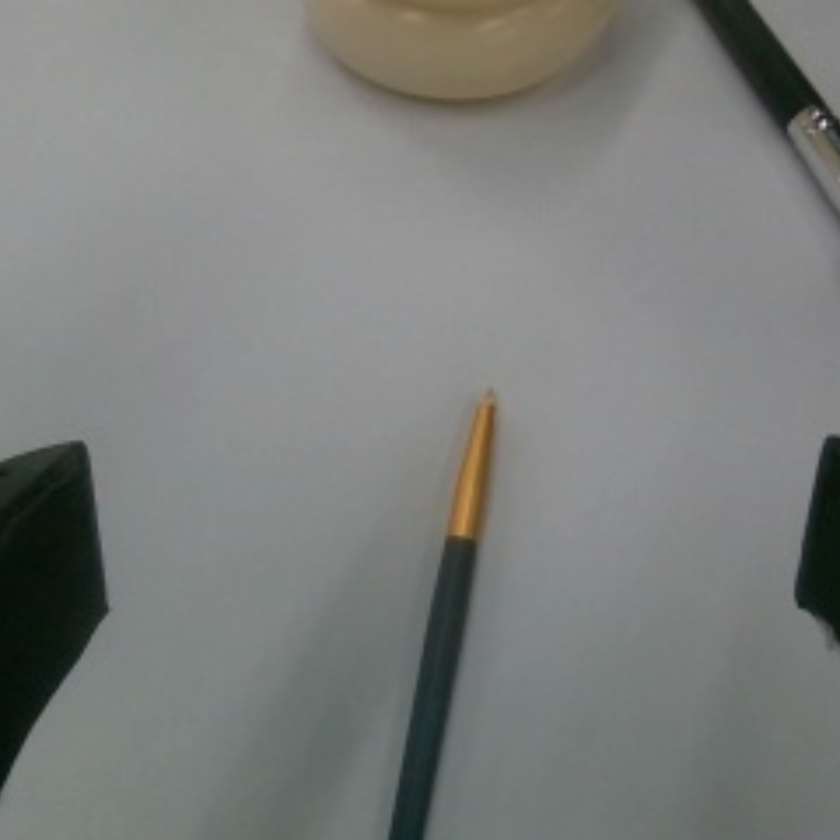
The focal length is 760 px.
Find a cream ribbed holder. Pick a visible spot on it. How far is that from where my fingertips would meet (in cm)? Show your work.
Where the fingertips would meet: at (443, 464), depth ~ 11.2 cm
Cream ribbed holder: at (432, 47), depth ~ 21.2 cm
Ahead = object depth - fingertip depth = 21.2 - 11.2 = 10.0 cm
Right of the fingertips ~ 0.7 cm
Down from the fingertips ~ -11.1 cm
Straight-line distance = sqrt(ahead**2 + right**2 + down**2) = sqrt(10.0**2 + 0.7**2 + (-11.1)**2) = 15.0 cm
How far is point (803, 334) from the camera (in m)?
0.197
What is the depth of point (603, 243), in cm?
21.1
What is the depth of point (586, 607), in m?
0.170
